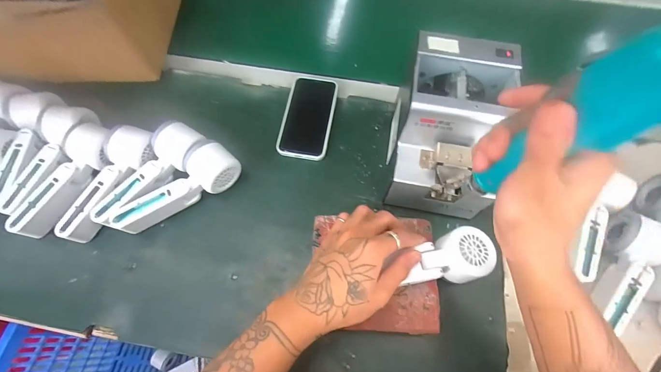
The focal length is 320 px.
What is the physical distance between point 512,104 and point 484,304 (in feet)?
0.87

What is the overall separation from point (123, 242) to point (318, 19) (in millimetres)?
946

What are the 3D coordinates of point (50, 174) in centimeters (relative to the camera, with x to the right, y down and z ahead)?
(-37.2, -1.6, 42.1)

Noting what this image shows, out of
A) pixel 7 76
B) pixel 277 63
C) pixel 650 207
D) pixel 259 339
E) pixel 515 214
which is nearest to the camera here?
pixel 515 214

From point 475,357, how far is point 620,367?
15.7cm

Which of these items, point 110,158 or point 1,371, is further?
point 1,371

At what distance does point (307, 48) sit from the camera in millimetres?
1101

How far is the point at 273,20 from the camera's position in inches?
39.17

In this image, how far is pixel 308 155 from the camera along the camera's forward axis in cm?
47.5

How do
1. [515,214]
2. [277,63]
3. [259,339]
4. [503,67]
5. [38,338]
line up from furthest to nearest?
[277,63], [38,338], [503,67], [259,339], [515,214]

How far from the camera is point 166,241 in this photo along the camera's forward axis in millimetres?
429

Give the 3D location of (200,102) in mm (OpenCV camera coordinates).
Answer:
(-217, -139, 531)

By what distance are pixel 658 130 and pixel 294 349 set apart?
24.89 inches

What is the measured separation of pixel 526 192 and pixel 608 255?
306mm

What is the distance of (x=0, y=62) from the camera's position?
0.49m

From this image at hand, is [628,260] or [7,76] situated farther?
[7,76]

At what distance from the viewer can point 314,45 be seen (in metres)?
1.12

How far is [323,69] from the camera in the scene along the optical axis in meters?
1.21

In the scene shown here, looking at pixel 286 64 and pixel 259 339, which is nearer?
pixel 259 339

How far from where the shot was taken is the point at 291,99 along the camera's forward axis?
20.30 inches

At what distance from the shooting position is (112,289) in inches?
15.87

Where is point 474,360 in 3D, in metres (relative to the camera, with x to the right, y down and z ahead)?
(0.169, 0.205, 0.374)

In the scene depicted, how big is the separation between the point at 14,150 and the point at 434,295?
57.7 centimetres
